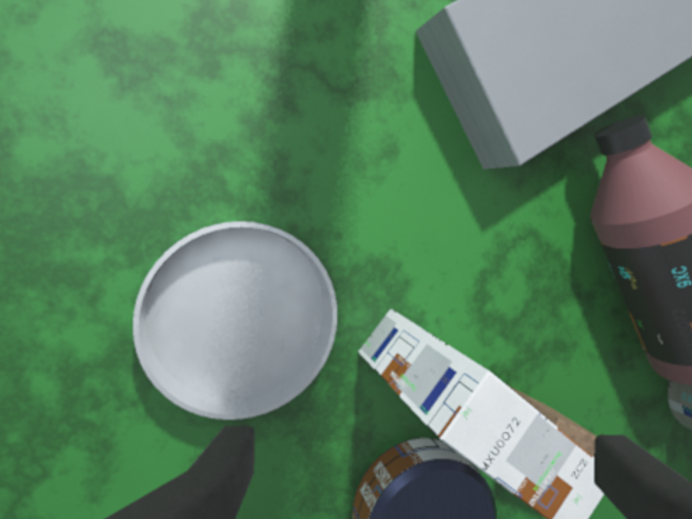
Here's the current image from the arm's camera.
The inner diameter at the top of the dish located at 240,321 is 10.1 centimetres.
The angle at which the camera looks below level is 73 deg.
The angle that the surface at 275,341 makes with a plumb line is 90 deg.
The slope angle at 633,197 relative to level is 62 deg.
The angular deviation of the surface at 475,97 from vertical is 0 deg.
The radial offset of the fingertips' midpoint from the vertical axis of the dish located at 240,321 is 3.5 centimetres.
